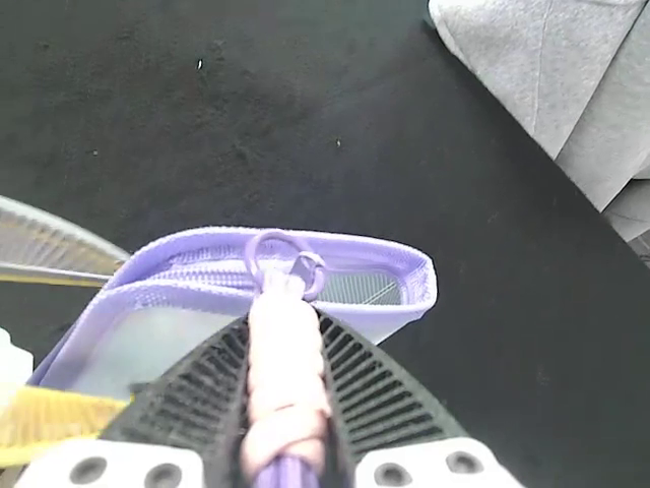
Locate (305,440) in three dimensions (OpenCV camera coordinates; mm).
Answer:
(-3, 39, 90)

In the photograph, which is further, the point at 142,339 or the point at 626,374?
the point at 626,374

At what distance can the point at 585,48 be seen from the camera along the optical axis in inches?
16.03

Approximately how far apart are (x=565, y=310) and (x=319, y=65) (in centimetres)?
32.2

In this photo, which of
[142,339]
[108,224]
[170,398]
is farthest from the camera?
[108,224]

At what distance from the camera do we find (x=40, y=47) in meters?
0.400

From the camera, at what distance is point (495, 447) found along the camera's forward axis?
35.0 cm

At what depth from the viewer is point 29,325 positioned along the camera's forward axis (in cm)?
31.2

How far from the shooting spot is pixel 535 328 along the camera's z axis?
0.393 metres

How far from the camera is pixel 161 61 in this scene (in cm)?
41.9

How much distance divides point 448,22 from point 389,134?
16.0 cm

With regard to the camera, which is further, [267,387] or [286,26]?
[286,26]

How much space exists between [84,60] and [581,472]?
530 mm

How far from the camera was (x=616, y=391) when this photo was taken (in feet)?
1.269

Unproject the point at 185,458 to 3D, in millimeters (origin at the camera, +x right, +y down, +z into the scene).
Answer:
(-21, 34, 72)

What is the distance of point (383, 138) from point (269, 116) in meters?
0.109

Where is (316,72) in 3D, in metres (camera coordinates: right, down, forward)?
(-0.003, -0.163, 0.451)

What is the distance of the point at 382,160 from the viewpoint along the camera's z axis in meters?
0.428

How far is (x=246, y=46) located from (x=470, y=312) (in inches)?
12.68

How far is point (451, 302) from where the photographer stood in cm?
38.7

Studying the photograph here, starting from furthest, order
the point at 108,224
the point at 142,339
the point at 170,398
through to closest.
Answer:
the point at 108,224 > the point at 142,339 > the point at 170,398

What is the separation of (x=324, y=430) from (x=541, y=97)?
1.500ft
